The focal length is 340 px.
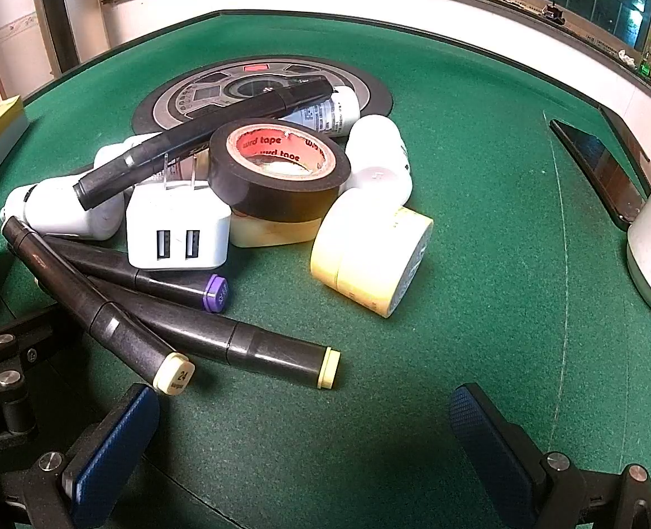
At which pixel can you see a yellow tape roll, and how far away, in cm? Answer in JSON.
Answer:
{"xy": [373, 259], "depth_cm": 11.5}

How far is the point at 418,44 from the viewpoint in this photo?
43.1 centimetres

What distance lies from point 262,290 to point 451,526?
0.114 metres

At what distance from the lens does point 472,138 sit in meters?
0.240

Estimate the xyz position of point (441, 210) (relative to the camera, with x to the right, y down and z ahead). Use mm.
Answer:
(63, -30, 178)

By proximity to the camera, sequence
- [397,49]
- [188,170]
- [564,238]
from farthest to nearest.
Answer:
[397,49] > [564,238] > [188,170]

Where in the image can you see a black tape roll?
[281,170]

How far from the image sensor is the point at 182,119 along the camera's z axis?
9.06 inches

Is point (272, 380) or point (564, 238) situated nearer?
point (272, 380)

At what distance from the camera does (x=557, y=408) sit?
110mm

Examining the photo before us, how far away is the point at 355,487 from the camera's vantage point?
9.2 cm

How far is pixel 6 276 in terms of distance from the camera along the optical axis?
132mm

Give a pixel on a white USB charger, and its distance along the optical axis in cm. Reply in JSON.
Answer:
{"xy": [177, 234], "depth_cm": 11.8}

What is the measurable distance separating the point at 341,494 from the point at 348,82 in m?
0.309

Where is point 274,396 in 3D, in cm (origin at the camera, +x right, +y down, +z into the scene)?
(-1.7, 4.4, 11.0)

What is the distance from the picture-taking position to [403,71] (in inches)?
13.03

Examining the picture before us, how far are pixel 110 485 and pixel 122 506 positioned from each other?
0.102 ft

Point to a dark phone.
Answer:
(602, 175)

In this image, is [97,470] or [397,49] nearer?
[97,470]

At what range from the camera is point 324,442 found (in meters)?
0.101
